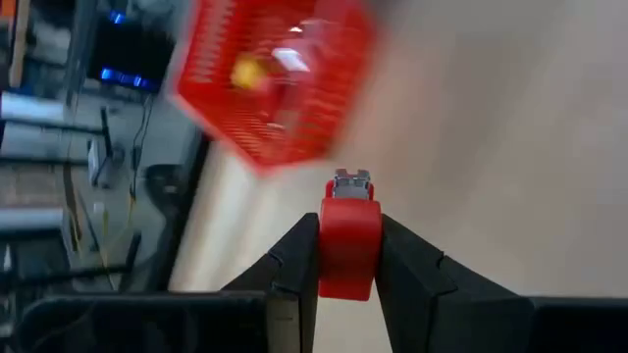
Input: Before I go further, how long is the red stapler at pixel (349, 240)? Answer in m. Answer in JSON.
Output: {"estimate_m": 0.040}
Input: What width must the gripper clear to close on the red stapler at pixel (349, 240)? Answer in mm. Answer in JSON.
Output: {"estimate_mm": 17}
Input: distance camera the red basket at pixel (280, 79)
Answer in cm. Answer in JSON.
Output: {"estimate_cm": 25.1}
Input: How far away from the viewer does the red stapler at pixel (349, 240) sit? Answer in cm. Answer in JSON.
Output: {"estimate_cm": 8.7}
